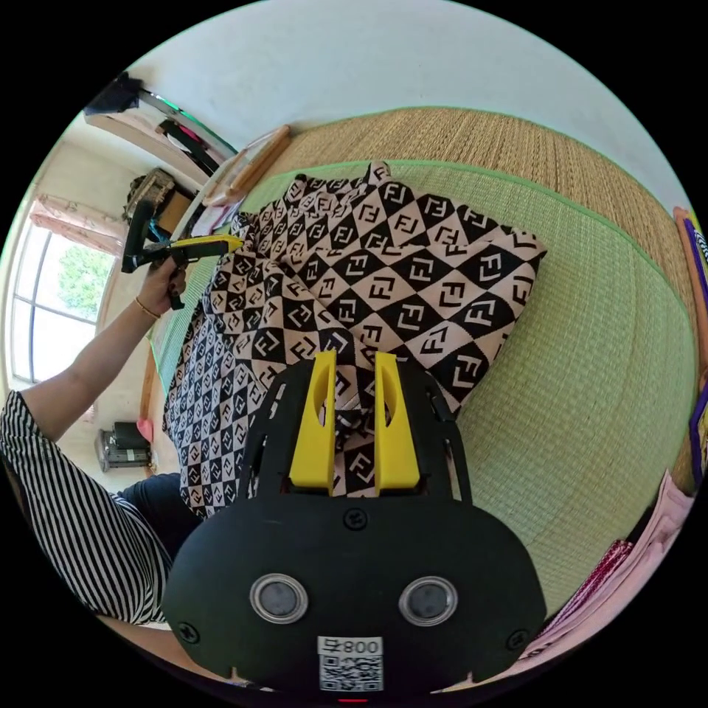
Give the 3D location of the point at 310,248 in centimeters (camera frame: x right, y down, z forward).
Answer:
(-5.9, -14.2, 23.9)

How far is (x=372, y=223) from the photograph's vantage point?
0.199 metres

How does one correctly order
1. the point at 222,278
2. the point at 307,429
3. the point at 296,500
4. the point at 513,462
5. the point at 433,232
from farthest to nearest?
the point at 222,278, the point at 433,232, the point at 513,462, the point at 307,429, the point at 296,500

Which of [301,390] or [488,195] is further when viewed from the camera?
[488,195]

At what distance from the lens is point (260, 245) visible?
11.80 inches

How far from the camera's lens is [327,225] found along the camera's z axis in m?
0.228

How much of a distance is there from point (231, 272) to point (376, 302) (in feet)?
0.712

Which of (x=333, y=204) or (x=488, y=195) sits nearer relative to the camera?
(x=488, y=195)

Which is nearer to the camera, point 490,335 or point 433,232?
point 490,335

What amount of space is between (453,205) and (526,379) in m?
0.172

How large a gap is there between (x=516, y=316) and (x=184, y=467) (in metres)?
0.499

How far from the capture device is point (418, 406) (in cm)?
8.4

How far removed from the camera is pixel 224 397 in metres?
0.269

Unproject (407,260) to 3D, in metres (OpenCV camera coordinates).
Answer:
(0.045, -0.087, 0.168)

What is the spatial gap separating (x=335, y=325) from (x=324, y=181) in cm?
26.4

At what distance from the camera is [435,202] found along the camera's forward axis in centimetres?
16.8

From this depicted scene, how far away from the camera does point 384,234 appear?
0.194 meters

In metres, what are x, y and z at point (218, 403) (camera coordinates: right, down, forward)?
(-0.208, 0.066, 0.270)

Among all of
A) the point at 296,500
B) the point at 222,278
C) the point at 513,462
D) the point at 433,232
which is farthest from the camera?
the point at 222,278

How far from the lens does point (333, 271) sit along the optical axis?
0.645 ft

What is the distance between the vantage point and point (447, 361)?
130 mm

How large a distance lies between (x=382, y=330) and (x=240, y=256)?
0.238m

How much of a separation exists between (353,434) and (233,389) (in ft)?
0.642
